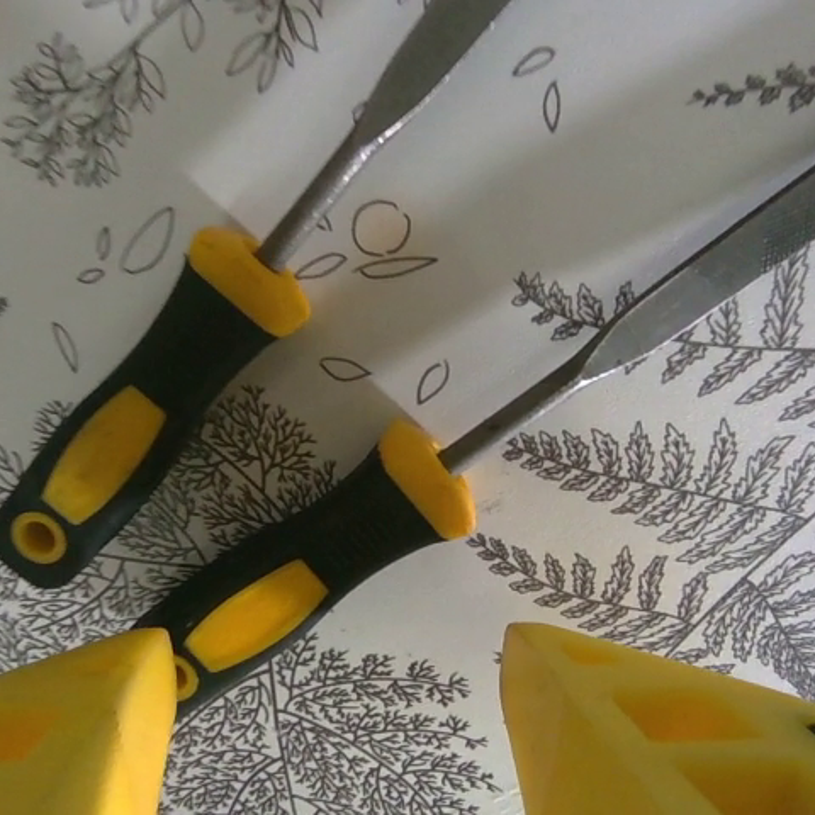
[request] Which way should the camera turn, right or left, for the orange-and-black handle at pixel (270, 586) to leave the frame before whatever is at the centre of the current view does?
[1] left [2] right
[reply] [2] right
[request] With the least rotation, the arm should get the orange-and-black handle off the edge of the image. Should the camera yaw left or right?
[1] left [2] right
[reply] [2] right
